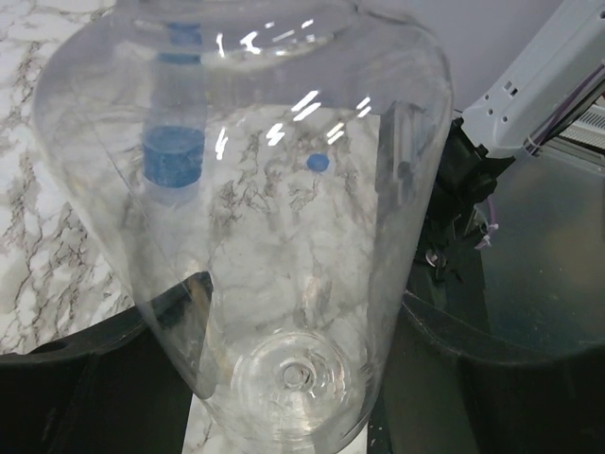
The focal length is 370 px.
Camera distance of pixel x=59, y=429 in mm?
61 millimeters
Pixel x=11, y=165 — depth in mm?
394 millimeters
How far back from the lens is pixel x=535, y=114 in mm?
371 millimeters
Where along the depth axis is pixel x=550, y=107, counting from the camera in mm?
365 millimeters
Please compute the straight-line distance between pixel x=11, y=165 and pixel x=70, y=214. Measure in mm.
88 millimeters
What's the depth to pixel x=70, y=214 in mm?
384 millimeters
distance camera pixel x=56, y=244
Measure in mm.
362 millimeters
